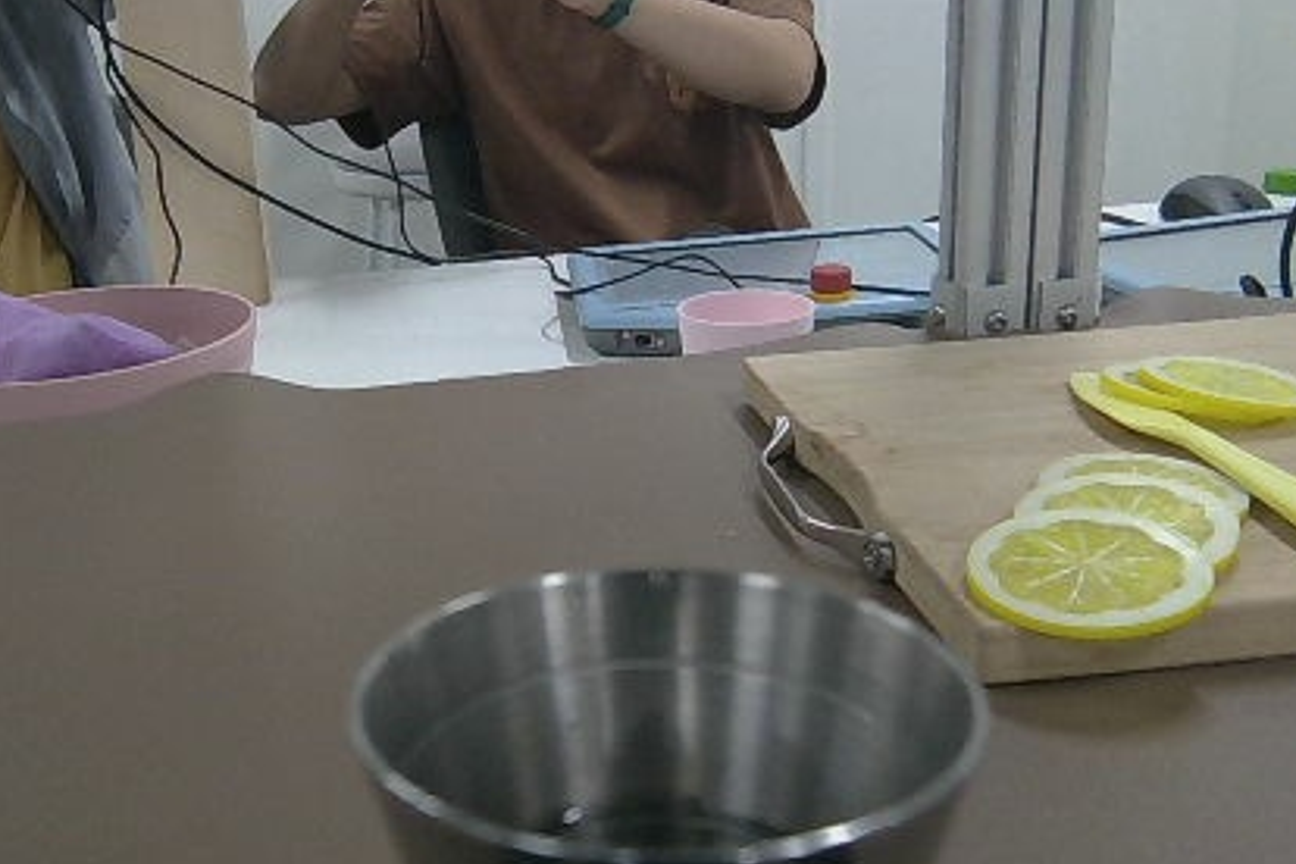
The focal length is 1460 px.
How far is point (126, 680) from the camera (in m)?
0.389
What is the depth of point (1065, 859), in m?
0.296
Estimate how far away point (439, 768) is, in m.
0.182
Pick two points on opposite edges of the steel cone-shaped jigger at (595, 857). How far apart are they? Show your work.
True size ≈ 5.7 cm
Edges: (402, 857), (931, 857)
Apparent size = 931 - 402 = 529 px
